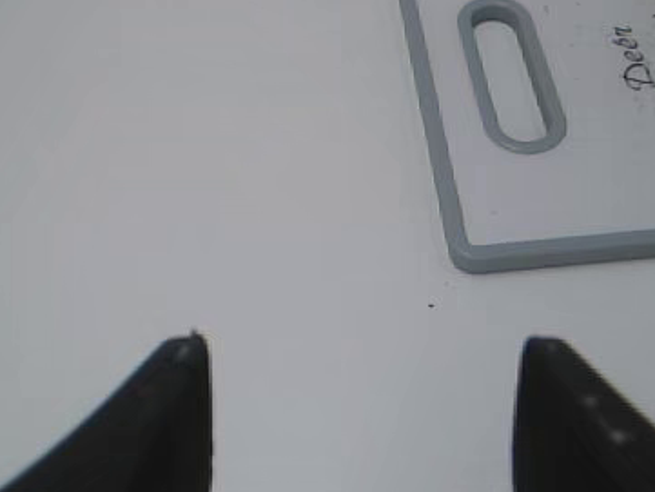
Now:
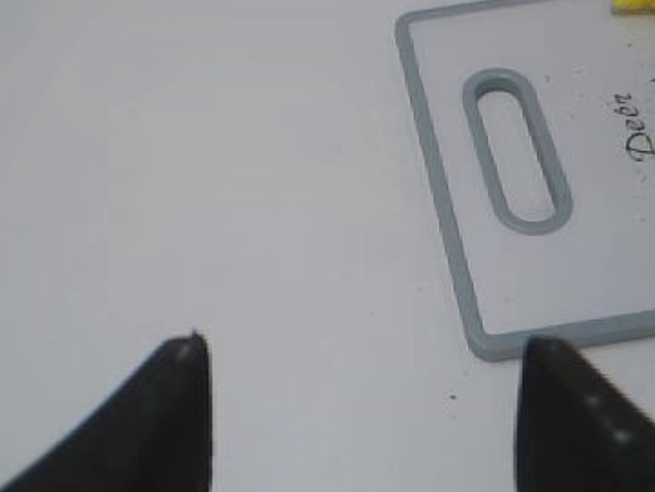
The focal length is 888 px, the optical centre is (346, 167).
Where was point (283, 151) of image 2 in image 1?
[270, 66]
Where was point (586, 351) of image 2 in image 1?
[574, 269]
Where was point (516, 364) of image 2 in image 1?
[500, 278]
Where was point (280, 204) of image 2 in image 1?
[263, 115]
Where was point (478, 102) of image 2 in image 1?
[473, 29]
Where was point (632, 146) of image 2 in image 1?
[630, 75]
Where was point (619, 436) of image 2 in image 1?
on the gripper
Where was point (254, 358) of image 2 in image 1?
[227, 261]
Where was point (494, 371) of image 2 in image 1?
[478, 284]
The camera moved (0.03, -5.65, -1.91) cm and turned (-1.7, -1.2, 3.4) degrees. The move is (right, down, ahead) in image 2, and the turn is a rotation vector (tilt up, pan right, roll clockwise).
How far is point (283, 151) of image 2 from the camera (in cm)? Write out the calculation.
Match in image 1: (270, 66)
Lens distortion: small
With the camera's turn undone = (270, 66) rotated by (1.7, 1.2, -3.4) degrees = (282, 44)
Shift in y = 44 - 151 = -107 px
Pixels from centre = 44 - 167 = -123 px
Depth = (focal length × move down - pixels from centre × move ahead) / shift = (888 × (-5.65) - (-123) × (-1.91)) / (-107) = (-5017.2 - 234.93) / (-107) = -5252.13 / (-107) = 49.1 cm
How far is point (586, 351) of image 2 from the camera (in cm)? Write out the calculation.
Match in image 1: (574, 269)
Lens distortion: small
With the camera's turn undone = (574, 269) rotated by (1.7, 1.2, -3.4) degrees = (598, 229)
Shift in y = 229 - 351 = -122 px
Pixels from centre = 229 - 167 = 62 px
Depth = (focal length × move down - pixels from centre × move ahead) / shift = (888 × (-5.65) - 62 × (-1.91)) / (-122) = (-5017.2 - (-118.42)) / (-122) = -4898.78 / (-122) = 40.2 cm
